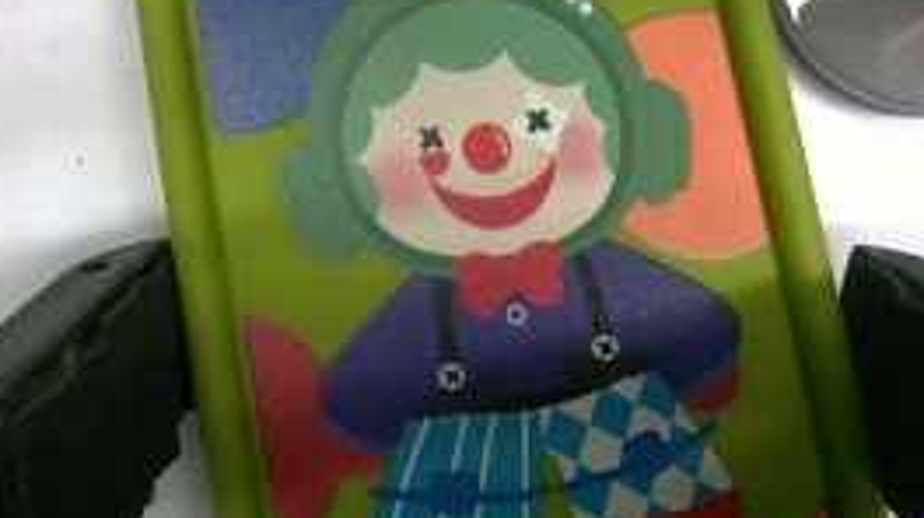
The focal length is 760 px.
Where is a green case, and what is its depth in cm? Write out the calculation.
Pixel: (537, 467)
Endpoints: (186, 305), (813, 210)
Size in the image = √((813 - 186)² + (305 - 210)²) = 634 px
Real size ≈ 7.4 cm
Depth = focal length · real size / size in the image = 760 · 7.4 / 634 = 8.9 cm
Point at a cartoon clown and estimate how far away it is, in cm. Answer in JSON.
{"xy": [495, 138], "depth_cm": 9.1}
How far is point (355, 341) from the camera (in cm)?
8.9
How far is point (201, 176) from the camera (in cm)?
9.1
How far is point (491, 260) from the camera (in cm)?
9.0
